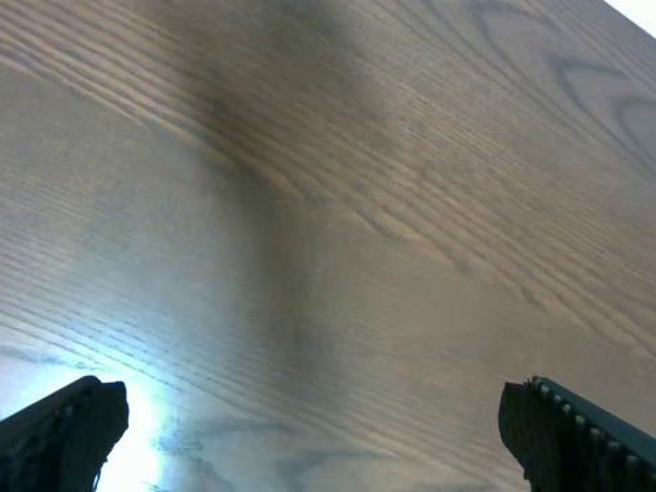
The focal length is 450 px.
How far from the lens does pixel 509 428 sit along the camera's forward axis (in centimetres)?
10.6

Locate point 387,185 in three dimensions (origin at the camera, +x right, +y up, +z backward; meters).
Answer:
(0.054, 0.055, -0.408)

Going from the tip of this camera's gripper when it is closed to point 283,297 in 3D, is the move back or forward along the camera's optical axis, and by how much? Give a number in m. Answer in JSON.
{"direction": "forward", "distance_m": 0.279}

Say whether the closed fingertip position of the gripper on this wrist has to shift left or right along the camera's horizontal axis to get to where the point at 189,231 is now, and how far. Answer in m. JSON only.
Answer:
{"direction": "left", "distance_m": 0.107}

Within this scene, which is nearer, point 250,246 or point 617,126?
point 250,246

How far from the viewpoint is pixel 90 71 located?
332 mm

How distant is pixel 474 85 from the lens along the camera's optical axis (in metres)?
0.442

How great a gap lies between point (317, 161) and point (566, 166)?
277mm

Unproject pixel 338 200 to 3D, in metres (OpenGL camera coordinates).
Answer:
(0.009, 0.040, -0.392)

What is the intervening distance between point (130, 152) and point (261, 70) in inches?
5.04

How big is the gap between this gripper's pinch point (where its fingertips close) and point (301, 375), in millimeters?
292

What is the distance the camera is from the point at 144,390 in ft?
1.103

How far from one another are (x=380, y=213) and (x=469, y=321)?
5.42 inches

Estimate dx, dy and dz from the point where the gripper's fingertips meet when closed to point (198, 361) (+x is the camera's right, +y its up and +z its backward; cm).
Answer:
(-9.9, -5.8, -25.5)

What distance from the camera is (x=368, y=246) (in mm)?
400

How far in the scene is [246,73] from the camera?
0.370 m

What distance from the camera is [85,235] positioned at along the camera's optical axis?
327mm

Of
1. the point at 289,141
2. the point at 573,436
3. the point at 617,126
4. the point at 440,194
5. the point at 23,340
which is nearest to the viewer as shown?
the point at 573,436

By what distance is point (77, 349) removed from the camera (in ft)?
1.058

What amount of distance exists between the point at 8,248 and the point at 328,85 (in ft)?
0.929

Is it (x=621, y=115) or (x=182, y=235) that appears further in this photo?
(x=621, y=115)

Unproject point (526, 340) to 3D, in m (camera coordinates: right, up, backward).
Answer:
(0.200, -0.096, -0.452)

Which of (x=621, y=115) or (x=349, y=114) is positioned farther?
(x=621, y=115)

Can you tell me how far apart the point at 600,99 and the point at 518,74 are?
11.1 cm

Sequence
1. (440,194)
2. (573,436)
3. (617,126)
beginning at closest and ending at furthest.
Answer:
(573,436), (440,194), (617,126)

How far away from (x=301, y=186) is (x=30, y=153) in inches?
8.10

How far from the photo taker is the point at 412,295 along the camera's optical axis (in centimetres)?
41.2
